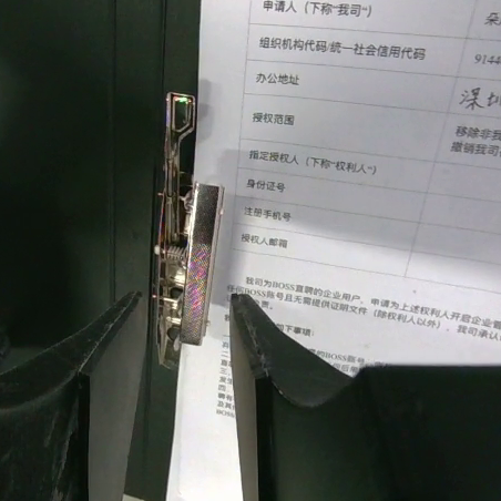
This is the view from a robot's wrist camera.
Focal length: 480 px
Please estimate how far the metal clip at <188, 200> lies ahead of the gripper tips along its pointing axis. 52 mm
